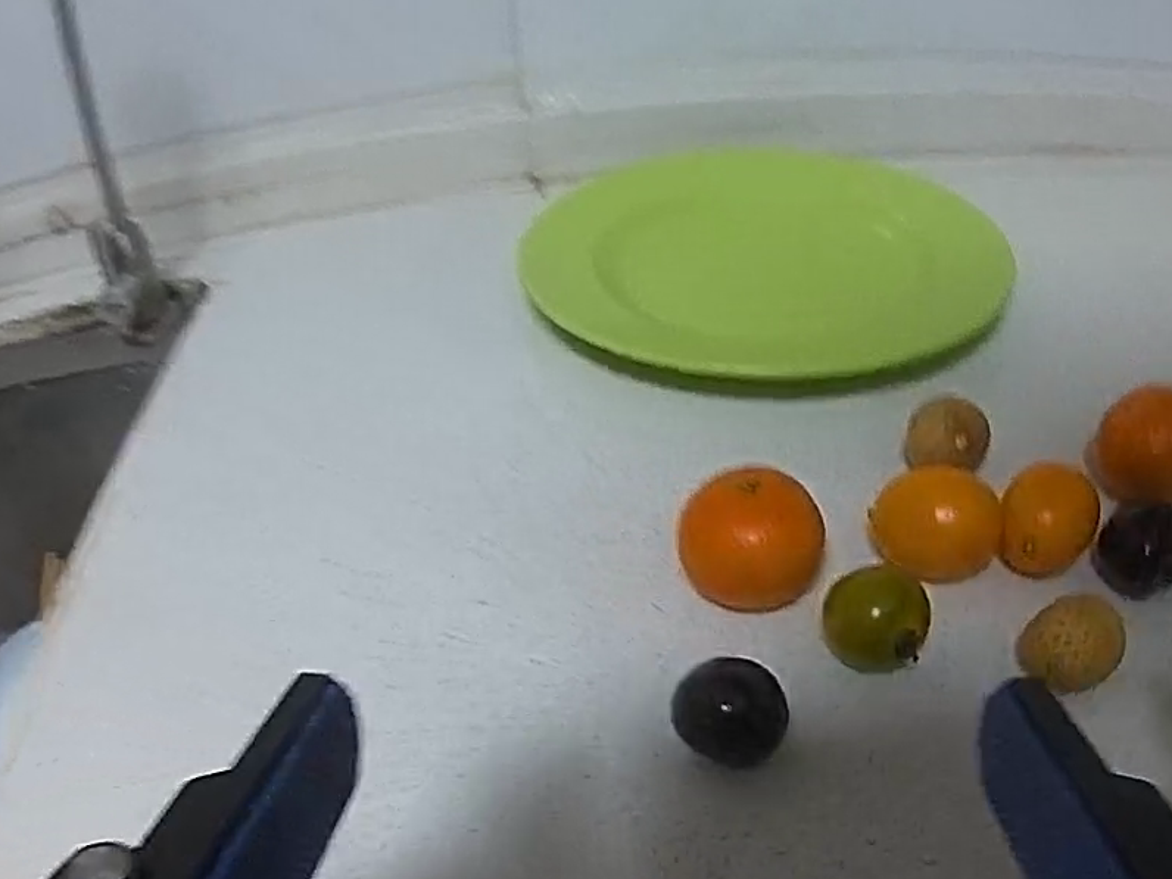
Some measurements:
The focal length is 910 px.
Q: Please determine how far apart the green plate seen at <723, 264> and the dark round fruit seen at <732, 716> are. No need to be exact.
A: 25 centimeters.
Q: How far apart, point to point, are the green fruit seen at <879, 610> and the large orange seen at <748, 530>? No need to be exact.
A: 4 centimeters.
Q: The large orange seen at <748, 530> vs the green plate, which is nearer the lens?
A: The large orange.
